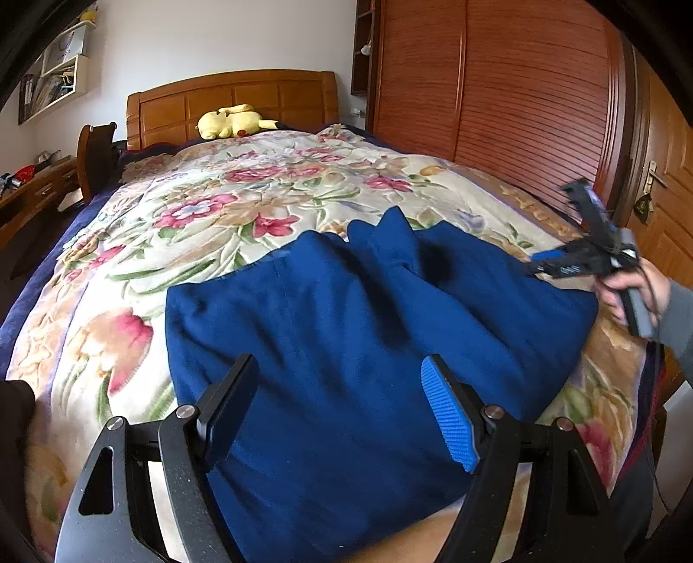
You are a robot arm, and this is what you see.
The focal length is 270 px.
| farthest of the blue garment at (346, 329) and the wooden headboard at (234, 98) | The wooden headboard. |
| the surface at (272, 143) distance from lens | 1196mm. |
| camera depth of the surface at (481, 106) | 759mm. |
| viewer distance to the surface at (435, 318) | 250mm. |
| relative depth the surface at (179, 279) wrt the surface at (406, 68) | -678mm. |
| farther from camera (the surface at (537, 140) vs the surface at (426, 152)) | The surface at (426, 152). |
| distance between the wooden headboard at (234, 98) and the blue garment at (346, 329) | 1712mm. |
